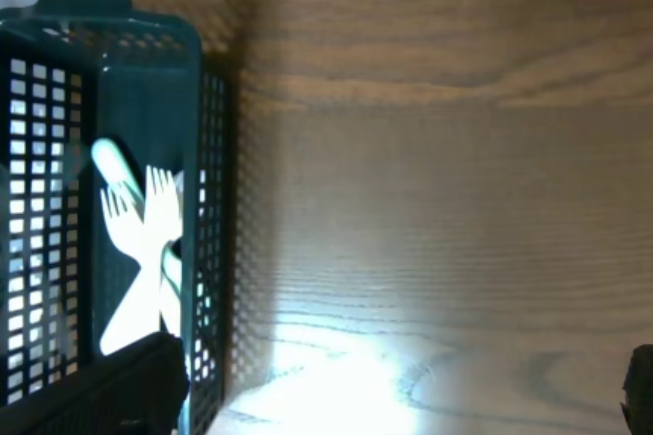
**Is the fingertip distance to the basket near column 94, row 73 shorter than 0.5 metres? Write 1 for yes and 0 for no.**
1

